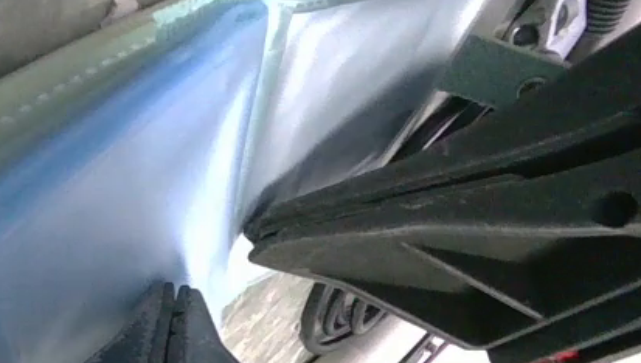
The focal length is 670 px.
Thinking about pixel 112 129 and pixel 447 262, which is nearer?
pixel 112 129

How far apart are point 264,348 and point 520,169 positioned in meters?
0.130

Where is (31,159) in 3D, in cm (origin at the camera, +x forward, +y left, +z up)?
(8.5, 3.9, 0.3)

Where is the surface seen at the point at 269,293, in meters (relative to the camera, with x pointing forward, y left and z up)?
(0.227, 0.018, -0.038)

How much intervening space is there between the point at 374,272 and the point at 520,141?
48 mm

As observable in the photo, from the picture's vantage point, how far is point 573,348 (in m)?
0.188

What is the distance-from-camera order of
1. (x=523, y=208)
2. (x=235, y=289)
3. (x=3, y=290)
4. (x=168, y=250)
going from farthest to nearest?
(x=235, y=289) → (x=523, y=208) → (x=168, y=250) → (x=3, y=290)

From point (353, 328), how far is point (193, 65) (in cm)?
21.7

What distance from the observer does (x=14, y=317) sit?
0.311ft

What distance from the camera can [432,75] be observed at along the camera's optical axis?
7.63 inches

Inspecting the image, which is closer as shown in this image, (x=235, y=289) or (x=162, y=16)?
(x=162, y=16)

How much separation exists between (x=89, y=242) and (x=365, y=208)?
78mm

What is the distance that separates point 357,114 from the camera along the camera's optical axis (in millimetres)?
172

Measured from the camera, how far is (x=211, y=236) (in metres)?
0.148

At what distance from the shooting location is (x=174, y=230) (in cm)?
13.0

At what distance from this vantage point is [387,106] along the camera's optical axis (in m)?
0.184

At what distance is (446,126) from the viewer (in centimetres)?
25.2

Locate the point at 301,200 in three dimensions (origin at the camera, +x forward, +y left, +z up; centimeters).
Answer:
(16.8, 0.5, -0.5)

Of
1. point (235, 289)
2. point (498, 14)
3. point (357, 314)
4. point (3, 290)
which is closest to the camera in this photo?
point (3, 290)

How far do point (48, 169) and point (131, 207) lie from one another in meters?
0.025

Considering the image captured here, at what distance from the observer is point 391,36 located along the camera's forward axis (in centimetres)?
15.9

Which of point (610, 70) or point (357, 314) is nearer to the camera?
point (610, 70)

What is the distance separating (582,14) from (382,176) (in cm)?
18.6
